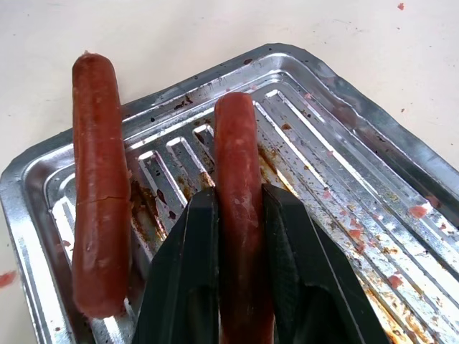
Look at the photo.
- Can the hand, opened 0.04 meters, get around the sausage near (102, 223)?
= Yes.
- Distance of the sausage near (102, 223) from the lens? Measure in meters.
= 0.09
